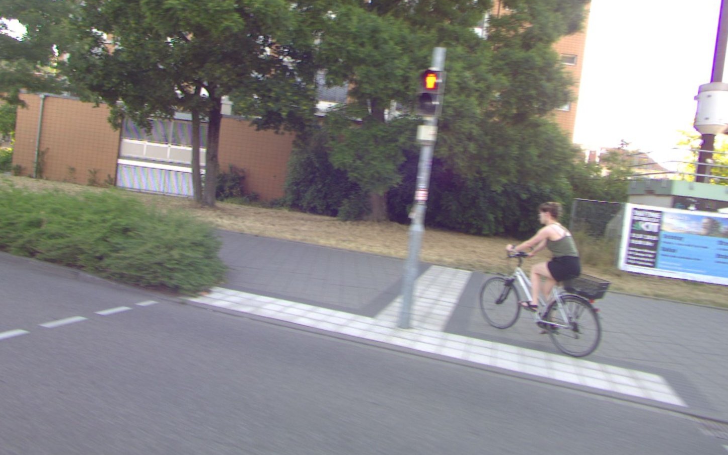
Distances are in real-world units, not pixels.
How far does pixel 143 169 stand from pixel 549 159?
2263 cm

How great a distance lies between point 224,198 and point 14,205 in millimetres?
18186

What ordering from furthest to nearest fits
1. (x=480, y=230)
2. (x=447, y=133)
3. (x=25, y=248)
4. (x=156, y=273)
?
(x=480, y=230) > (x=447, y=133) > (x=25, y=248) > (x=156, y=273)

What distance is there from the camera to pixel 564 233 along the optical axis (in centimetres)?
607

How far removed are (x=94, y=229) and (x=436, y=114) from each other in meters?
5.14

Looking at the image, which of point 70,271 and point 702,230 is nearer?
point 70,271

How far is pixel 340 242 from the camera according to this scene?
13513 millimetres

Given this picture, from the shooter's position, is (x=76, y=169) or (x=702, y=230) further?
(x=76, y=169)

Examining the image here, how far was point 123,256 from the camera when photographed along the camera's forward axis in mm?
6696

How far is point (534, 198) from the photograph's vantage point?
2145cm

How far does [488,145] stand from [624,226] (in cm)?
417

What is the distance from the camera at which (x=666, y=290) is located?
11.8 m

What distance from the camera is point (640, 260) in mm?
13514

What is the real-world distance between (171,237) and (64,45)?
471cm

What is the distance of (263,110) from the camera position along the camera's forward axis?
12.5 m

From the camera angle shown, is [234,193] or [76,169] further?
[76,169]

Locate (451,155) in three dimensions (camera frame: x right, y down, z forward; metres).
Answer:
(2.38, -1.90, 13.71)

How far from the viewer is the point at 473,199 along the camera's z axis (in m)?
20.9

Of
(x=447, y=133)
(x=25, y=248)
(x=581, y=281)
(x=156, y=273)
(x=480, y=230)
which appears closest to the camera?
(x=581, y=281)

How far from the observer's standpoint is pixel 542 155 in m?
15.3

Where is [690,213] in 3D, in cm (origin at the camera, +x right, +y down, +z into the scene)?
(844, -37, 1328)

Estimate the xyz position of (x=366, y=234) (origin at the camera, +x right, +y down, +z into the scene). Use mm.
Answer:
(80, 226, 16013)

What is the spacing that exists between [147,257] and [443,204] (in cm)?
1579
